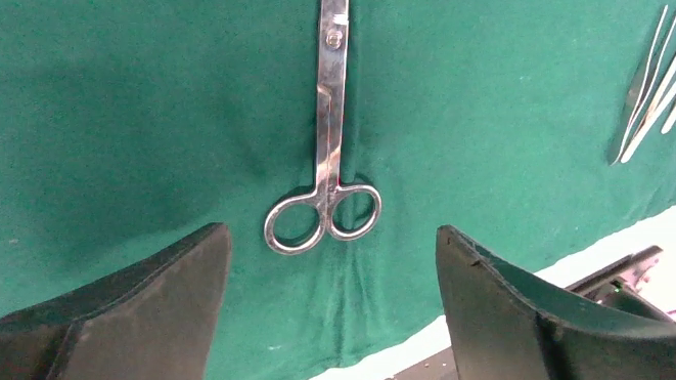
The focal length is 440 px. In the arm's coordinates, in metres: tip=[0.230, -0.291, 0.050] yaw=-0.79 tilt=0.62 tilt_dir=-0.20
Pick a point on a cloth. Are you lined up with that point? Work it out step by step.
Cloth: at (115, 45)
Where the gripper would land if lowered straight down: (290, 185)
Gap right in the picture ≈ -0.048 m
Gap up in the picture ≈ 0.062 m
Picture right, in the arm's axes = (cos(yaw), sin(yaw)) = (cos(-0.79), sin(-0.79)) = (0.704, -0.710)
Picture up, in the arm's axes = (-sin(yaw), cos(yaw)) = (0.710, 0.704)
Move = gap right × picture right + gap up × picture up = -0.048 × (0.704, -0.710) + 0.062 × (0.710, 0.704) = (0.010, 0.078) m
Target = tip + move = (0.230, -0.291) + (0.010, 0.078) = (0.240, -0.213) m
Distance to move = √(0.010² + 0.078²) = 0.079 m
Lined up (within 0.02 m)? 0.079 ≥ 0.02, so no
